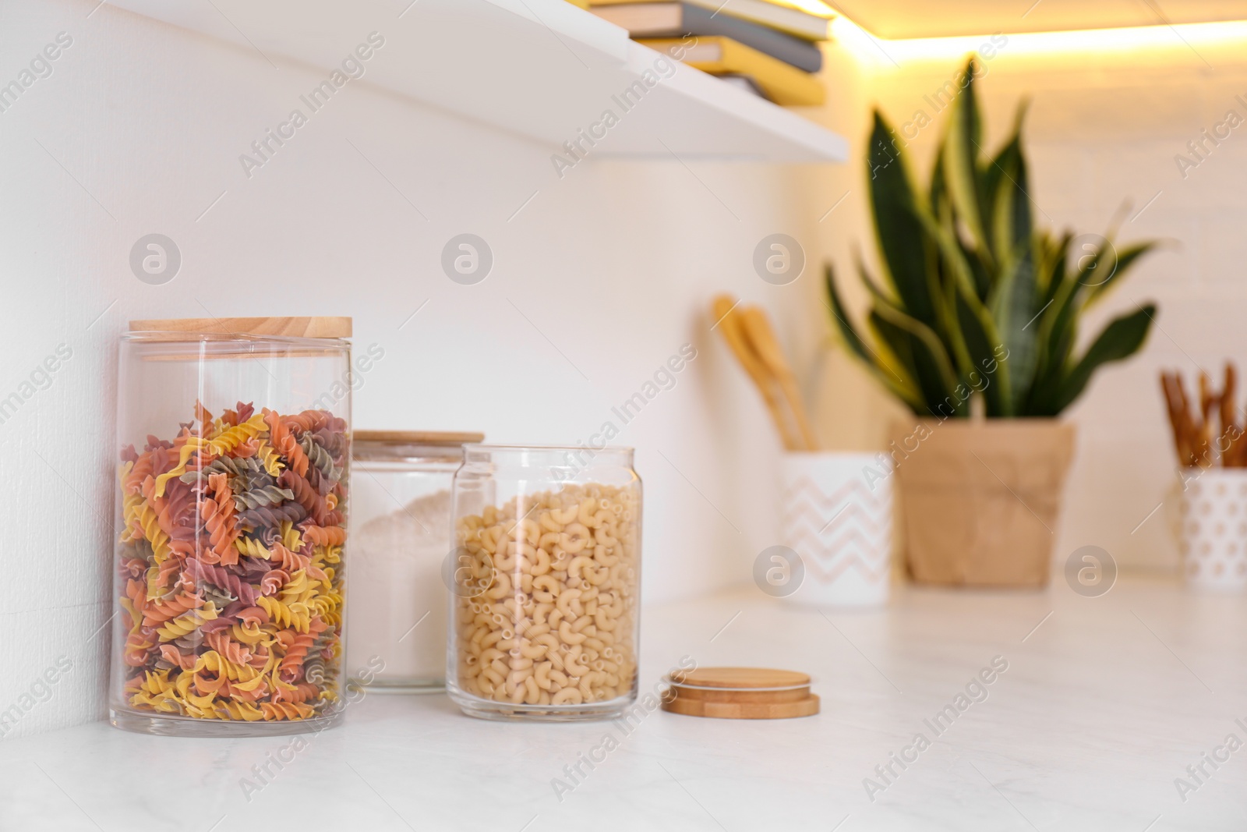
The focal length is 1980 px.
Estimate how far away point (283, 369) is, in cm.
91.7
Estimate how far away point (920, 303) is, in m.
1.723
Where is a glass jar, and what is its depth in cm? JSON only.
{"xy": [230, 524], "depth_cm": 88.8}
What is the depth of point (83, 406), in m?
0.935
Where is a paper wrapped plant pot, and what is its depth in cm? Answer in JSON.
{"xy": [980, 498], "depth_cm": 166.3}
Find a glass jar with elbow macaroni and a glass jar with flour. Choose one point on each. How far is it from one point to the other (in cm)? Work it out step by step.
Glass jar with elbow macaroni: at (544, 582), depth ≈ 95.7 cm
Glass jar with flour: at (402, 555), depth ≈ 102.2 cm
Difference across the image ≈ 7.6 cm
Depth difference = 102.2 − 95.7 = 6.5 cm
Straight-line distance = √(difference across the image² + depth difference²) = √(7.6² + 6.5²) = 10.0 cm
